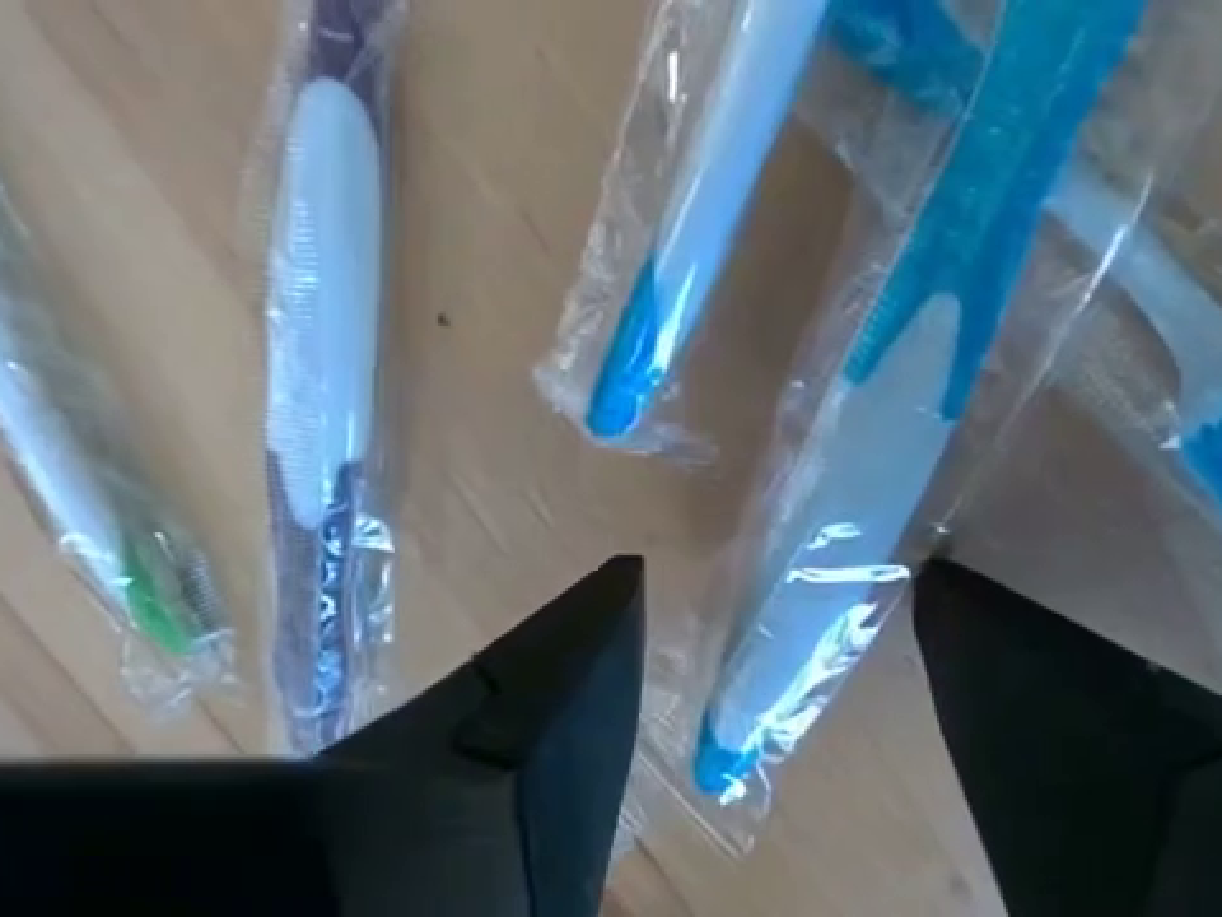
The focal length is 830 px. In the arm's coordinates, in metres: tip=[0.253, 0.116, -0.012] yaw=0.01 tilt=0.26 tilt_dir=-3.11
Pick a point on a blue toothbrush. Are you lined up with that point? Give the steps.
Blue toothbrush: pixel (887, 485)
Spot straight below the gripper: (796, 595)
Gap right in the image: about 0.011 m
Gap up in the image: about 0.020 m
Image right, in the arm's axes = (cos(yaw), sin(yaw)) = (cos(0.01), sin(0.01)) = (1.000, 0.010)
Image up, in the arm's axes = (-sin(yaw), cos(yaw)) = (-0.010, 1.000)
Move = gap right * image right + gap up * image up = 0.011 * (1.000, 0.010) + 0.020 * (-0.010, 1.000) = (0.011, 0.020) m
Target = tip + move = (0.253, 0.116) + (0.011, 0.020) = (0.264, 0.136) m
Length of the move = sqrt(0.011^2 + 0.020^2) = 0.023 m
Lined up (within 0.02 m)? 0.023 >= 0.02, so no
